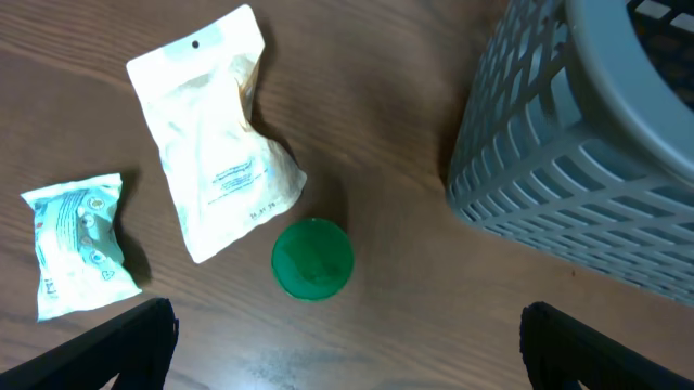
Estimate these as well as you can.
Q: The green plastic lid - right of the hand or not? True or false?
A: False.
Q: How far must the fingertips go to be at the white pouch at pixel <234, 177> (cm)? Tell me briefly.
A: approx 26.5cm
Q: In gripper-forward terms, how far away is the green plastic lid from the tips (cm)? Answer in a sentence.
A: That'd be 15.9cm.
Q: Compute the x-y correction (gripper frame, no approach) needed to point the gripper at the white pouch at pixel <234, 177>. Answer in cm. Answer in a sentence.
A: Go 10.8cm to the left and 5.8cm down.
